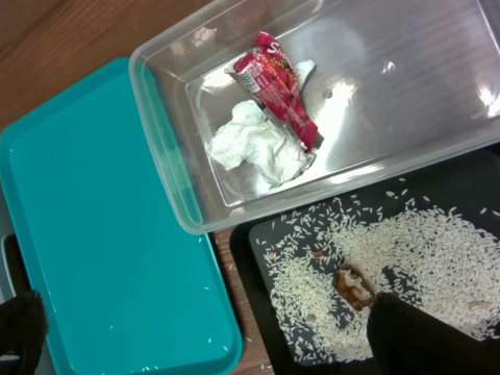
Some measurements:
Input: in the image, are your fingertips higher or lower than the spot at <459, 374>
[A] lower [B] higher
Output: B
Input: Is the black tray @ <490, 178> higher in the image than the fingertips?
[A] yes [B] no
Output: A
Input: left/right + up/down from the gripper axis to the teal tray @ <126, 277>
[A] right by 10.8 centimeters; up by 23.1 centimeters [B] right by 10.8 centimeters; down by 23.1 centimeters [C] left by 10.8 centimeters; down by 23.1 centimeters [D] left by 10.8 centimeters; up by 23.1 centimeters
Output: C
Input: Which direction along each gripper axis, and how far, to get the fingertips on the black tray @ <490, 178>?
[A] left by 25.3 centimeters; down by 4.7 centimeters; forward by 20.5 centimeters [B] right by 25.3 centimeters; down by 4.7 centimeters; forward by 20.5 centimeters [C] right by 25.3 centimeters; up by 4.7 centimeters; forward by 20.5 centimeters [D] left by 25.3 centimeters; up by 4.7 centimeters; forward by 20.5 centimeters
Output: B
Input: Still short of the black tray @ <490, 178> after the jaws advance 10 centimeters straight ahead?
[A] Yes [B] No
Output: A
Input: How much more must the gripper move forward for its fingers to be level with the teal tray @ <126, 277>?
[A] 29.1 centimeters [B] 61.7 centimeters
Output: A
